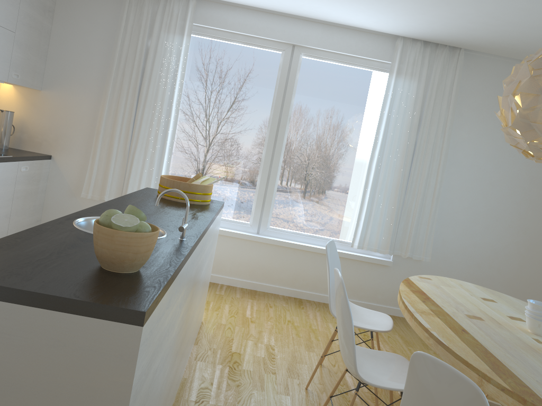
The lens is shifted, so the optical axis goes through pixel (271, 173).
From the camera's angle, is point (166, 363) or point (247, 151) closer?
point (166, 363)

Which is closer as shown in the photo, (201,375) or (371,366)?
(371,366)

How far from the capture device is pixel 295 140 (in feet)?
15.4

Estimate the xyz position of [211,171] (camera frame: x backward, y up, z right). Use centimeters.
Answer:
(-470, 2, -60)

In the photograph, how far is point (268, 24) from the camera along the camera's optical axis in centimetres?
453

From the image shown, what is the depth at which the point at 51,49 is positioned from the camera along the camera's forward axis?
451 centimetres

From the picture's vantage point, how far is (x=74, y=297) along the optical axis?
1.21m

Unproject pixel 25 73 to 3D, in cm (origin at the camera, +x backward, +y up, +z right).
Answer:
(-419, 90, -220)

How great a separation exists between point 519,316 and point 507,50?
259cm

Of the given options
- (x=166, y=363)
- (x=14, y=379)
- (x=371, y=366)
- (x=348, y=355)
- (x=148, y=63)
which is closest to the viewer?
(x=14, y=379)

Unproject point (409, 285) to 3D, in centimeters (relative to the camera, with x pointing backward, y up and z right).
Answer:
(-298, -72, 88)

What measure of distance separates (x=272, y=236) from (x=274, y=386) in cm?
198

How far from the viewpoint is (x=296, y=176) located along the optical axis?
4716 mm

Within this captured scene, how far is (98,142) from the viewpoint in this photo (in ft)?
14.7

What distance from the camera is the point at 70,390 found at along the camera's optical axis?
3.96ft

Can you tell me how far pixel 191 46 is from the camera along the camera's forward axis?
4.62 m

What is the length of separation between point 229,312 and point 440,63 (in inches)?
119

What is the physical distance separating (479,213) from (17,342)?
441cm

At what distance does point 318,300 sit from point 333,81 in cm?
219

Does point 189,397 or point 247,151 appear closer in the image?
point 189,397

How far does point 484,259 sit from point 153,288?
165 inches

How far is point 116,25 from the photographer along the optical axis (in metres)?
4.51

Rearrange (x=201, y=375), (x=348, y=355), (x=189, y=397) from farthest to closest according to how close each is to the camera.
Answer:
(x=201, y=375) > (x=189, y=397) > (x=348, y=355)
